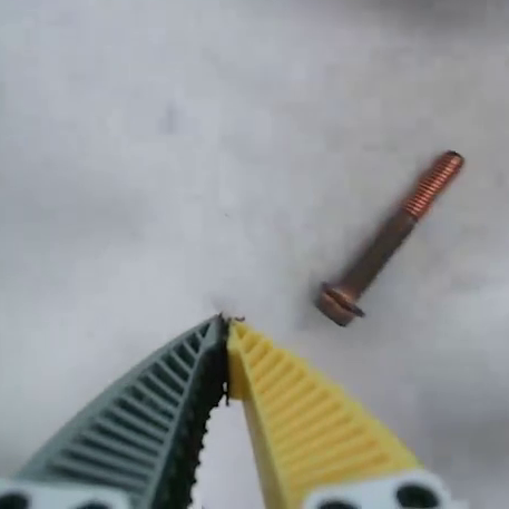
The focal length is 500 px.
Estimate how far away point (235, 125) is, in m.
0.189
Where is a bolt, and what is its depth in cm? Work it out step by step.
Pixel: (389, 238)
Edges: (327, 317), (463, 165)
Size in the image = sqrt((463 - 327)^2 + (317 - 165)^2) = 204 px
Actual size: about 7.7 cm
Depth = focal length * actual size / size in the image = 500 * 7.7 / 204 = 18.9 cm
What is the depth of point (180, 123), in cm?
18.8
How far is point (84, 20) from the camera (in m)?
0.182
